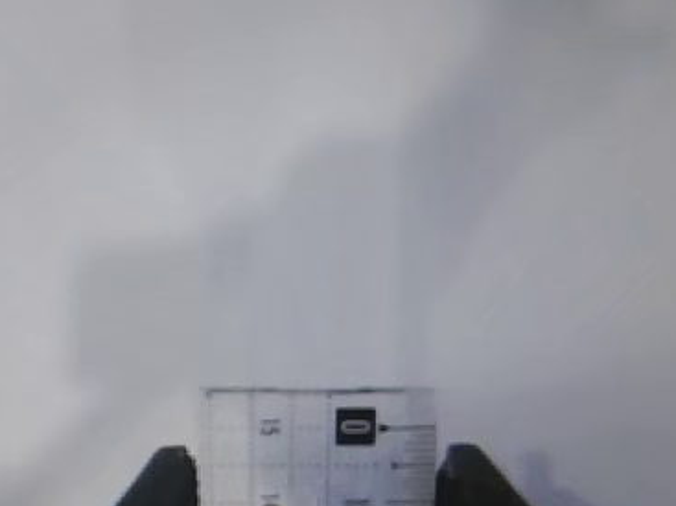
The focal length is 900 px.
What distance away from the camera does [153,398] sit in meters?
0.155

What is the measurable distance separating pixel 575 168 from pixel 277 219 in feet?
0.168

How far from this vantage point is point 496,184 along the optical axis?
0.506 ft

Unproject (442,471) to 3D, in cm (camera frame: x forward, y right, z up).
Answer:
(10.8, 1.3, -2.6)

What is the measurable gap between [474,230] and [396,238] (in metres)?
0.013

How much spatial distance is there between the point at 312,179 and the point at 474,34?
0.119 feet

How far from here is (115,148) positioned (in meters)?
0.153

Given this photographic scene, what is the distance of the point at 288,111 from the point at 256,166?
1.1 cm

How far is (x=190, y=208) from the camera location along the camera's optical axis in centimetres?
15.3

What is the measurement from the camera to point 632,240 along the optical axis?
155 mm

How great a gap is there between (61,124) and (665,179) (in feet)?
0.335

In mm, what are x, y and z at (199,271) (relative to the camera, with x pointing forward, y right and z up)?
(154, -24, -3)

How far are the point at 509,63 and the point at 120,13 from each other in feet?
0.214

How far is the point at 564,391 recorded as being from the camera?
0.514ft

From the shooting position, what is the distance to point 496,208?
0.154 meters

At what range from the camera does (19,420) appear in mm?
155

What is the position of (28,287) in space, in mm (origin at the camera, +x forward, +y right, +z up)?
(154, -53, -6)

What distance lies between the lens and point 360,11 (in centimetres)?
15.2
